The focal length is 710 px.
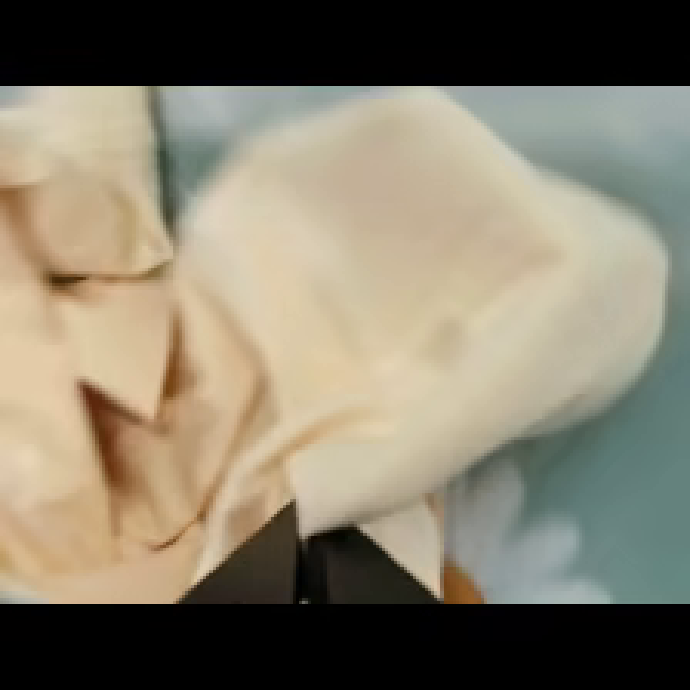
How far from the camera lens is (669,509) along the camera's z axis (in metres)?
0.198

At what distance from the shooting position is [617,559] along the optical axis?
21.0 cm
